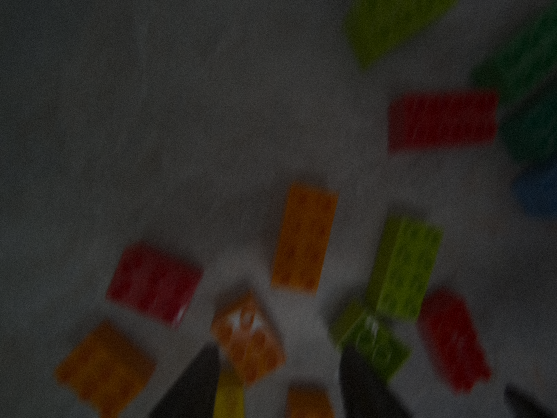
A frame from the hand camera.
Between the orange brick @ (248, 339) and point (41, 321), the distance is 13.6 cm.
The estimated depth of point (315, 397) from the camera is 16.6 cm.
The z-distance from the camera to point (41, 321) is 15.0 cm.
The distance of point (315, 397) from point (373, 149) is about 17.2 cm.
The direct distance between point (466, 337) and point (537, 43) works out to 17.9 cm.
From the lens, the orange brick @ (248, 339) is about 14.5 cm away.
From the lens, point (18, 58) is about 13.9 cm away.
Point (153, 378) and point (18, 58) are 20.2 cm apart.
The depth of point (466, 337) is 15.4 cm.
